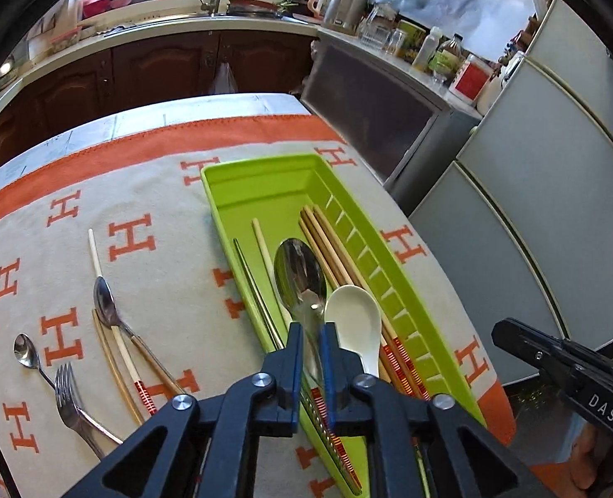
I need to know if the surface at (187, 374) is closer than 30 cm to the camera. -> Yes.
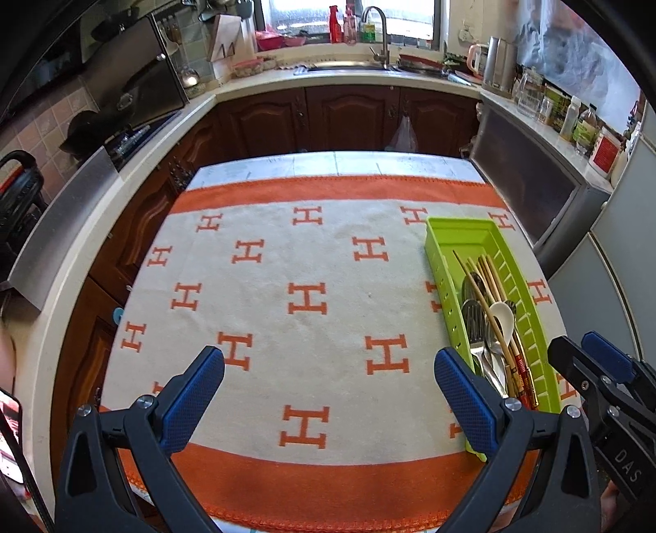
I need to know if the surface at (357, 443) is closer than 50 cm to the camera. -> Yes.
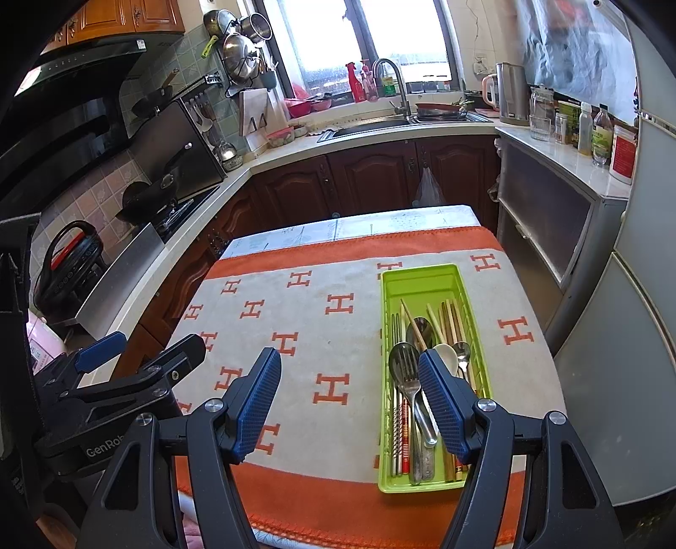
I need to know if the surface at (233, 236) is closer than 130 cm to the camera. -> Yes.
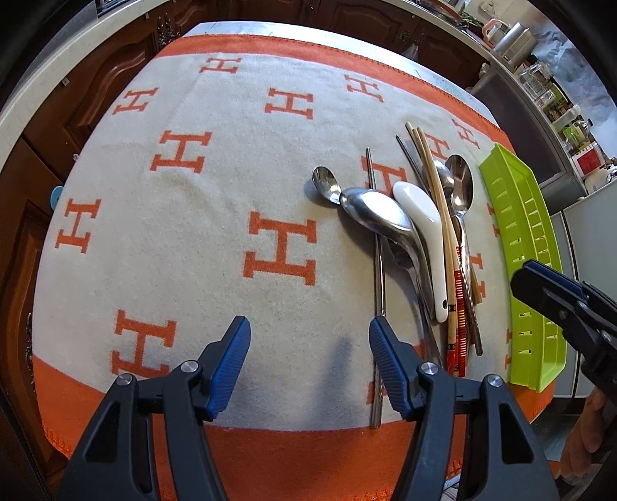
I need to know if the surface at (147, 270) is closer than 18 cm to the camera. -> Yes.
